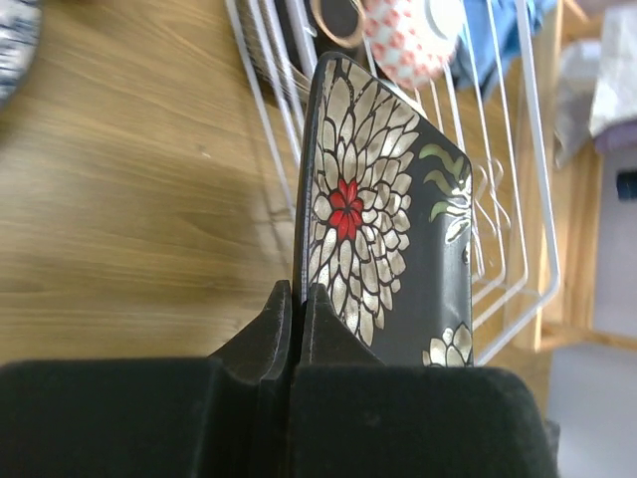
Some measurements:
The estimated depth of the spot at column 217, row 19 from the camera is 32.3 centimetres.
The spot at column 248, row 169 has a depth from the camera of 34.6 centimetres.
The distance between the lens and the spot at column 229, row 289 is 33.9 centimetres.
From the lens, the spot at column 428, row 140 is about 22.7 centimetres away.
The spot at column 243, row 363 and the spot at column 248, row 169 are 28.9 centimetres apart.
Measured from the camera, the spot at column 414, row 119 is 21.0 centimetres away.
